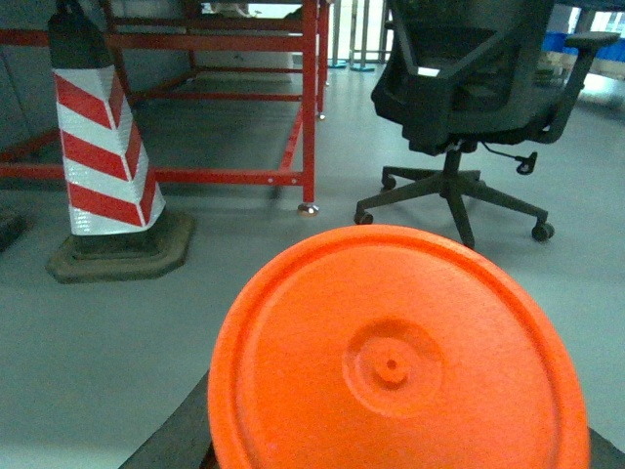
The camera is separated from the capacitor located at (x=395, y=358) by 68 millimeters.
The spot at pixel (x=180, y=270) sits 1113 millimeters from the camera.
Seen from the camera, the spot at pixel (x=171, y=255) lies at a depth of 1122 millimeters.
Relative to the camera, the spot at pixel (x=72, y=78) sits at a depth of 918 millimeters.
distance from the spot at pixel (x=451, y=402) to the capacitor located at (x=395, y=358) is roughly 11 millimeters
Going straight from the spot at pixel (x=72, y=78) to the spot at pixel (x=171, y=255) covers 493 millimeters.
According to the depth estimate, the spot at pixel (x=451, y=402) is 66 millimeters from the camera.
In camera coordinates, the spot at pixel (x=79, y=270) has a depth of 1051 millimeters.
